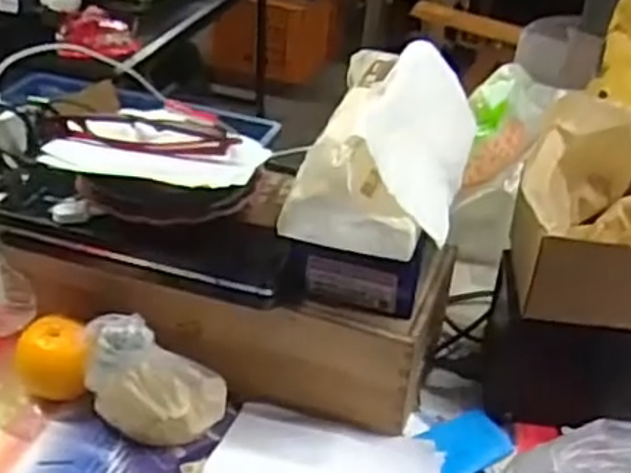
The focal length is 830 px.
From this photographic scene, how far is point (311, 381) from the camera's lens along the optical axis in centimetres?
61.2

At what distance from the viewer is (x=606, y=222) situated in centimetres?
59.6

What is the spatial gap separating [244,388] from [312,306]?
3.91 inches

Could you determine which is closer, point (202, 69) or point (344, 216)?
point (344, 216)

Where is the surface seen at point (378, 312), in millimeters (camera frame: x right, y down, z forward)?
(44, 53, 578)

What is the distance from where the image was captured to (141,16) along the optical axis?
171.6cm

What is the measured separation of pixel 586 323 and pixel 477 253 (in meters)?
0.223

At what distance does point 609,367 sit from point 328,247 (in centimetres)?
23.1

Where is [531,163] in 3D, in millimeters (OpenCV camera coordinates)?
(149, -50, 566)

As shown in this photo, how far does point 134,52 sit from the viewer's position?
1569 millimetres

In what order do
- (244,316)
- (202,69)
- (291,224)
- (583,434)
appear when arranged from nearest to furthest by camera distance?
(583,434)
(291,224)
(244,316)
(202,69)

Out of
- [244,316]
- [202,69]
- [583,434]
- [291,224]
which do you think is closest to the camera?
[583,434]

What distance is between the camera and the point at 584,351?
59.8cm

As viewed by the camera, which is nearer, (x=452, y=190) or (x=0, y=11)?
(x=452, y=190)

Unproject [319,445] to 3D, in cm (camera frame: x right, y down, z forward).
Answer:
(0.3, 15.1, 59.7)

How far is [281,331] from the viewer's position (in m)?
0.598

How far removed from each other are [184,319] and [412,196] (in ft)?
0.658

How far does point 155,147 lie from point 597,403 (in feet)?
1.227

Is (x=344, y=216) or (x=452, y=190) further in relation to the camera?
(x=452, y=190)

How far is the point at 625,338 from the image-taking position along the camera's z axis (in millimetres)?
585

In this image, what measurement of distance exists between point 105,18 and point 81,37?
10.1 centimetres

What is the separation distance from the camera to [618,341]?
589 millimetres

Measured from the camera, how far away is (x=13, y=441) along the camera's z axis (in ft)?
1.929
